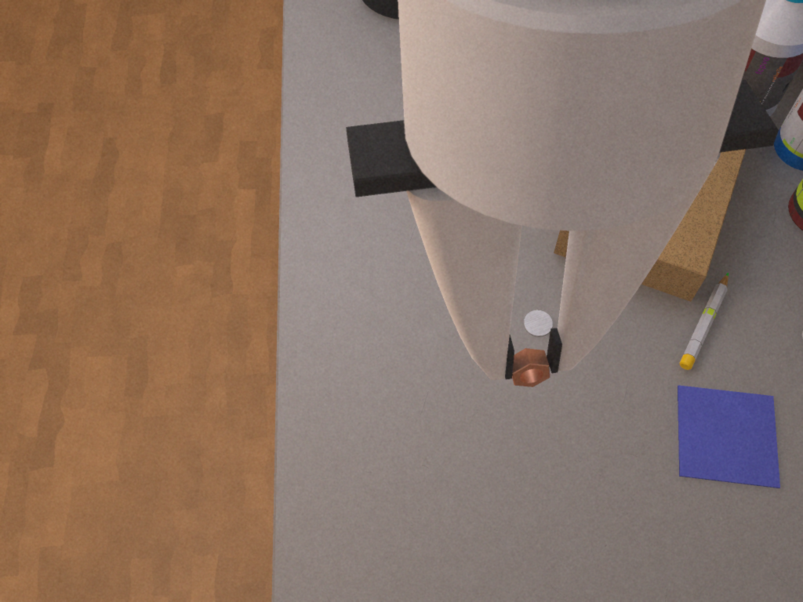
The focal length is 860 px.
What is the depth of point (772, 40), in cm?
67.3
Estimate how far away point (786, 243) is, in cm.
69.7
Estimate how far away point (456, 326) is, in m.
0.264
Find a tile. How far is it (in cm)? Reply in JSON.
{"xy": [727, 436], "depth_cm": 61.9}
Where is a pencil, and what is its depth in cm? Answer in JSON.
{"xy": [704, 324], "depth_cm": 65.4}
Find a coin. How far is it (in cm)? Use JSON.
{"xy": [538, 323], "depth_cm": 66.4}
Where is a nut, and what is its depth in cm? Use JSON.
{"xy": [530, 368], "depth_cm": 29.1}
